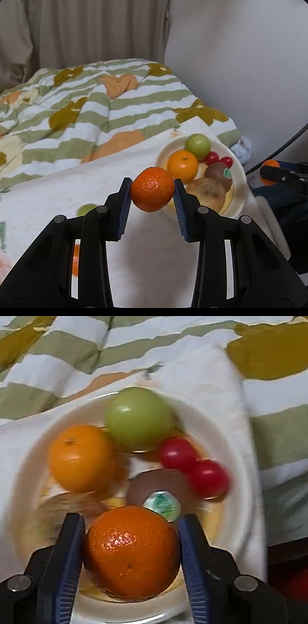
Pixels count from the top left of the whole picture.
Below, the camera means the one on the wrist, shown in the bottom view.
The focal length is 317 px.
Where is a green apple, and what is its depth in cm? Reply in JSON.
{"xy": [139, 418], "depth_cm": 23.9}
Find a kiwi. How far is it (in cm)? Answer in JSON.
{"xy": [157, 487], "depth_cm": 21.4}
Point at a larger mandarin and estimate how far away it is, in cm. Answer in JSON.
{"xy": [131, 551], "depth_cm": 10.2}
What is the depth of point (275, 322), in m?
0.55
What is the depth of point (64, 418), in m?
0.29
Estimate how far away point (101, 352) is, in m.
0.65
